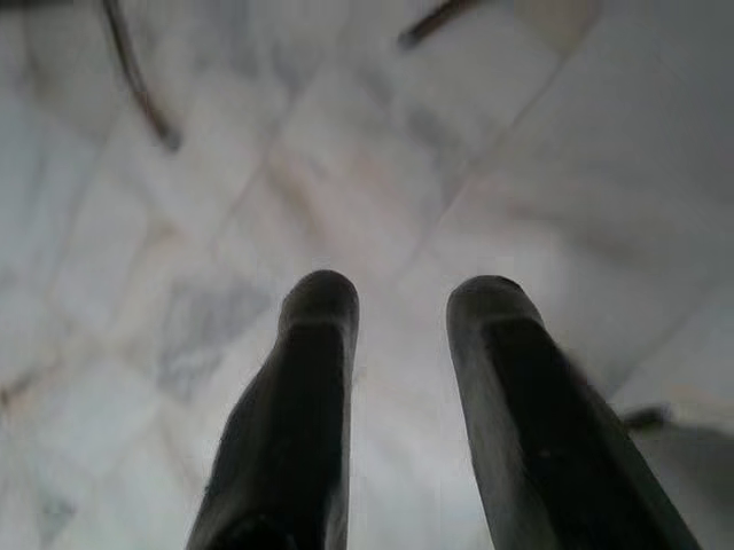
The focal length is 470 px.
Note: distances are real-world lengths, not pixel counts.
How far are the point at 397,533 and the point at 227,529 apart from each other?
670mm

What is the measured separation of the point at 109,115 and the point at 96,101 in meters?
0.036

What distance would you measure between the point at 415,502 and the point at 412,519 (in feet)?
0.087

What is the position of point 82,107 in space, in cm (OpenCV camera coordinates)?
(-49.4, -28.7, 80.5)

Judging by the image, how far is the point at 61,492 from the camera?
0.826 metres

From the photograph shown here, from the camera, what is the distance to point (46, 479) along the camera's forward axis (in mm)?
833

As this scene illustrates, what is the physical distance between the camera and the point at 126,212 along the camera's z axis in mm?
782

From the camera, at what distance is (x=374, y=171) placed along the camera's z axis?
0.651 metres

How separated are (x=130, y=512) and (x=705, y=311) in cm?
90.8

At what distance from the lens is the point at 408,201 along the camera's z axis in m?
0.641

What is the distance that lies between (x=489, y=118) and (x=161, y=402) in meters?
0.661

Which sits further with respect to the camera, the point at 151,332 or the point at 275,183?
the point at 151,332

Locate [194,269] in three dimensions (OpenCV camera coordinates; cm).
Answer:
(-27.6, -0.8, 74.1)

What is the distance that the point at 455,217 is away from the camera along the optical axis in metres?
0.627

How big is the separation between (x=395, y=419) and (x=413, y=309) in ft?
0.517

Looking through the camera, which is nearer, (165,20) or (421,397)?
(421,397)

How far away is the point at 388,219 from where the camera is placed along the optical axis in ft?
2.127

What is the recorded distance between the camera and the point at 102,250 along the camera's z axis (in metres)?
0.793

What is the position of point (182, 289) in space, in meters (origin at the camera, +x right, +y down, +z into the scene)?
(-0.297, 0.023, 0.747)

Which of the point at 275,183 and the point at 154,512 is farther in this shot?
the point at 154,512

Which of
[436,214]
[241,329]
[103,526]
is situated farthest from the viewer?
[103,526]

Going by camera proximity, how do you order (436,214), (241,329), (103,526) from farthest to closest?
1. (103,526)
2. (241,329)
3. (436,214)

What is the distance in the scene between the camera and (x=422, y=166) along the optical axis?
2.083 ft
